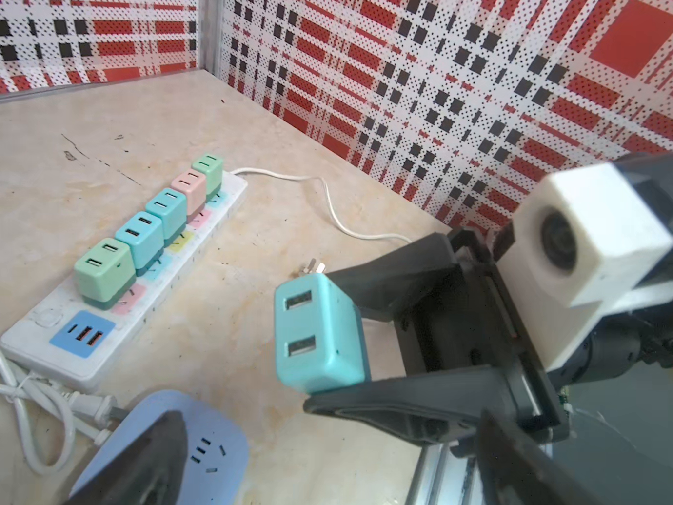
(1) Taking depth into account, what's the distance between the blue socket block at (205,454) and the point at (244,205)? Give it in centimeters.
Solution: 31.6 centimeters
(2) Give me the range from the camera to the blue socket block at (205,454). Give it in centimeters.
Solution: 25.1 centimeters
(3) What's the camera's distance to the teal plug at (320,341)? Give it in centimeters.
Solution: 12.3 centimeters
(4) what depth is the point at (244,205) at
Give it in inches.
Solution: 19.1 inches
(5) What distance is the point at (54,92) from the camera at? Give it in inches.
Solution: 20.8 inches
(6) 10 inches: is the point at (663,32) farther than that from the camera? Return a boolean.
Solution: true
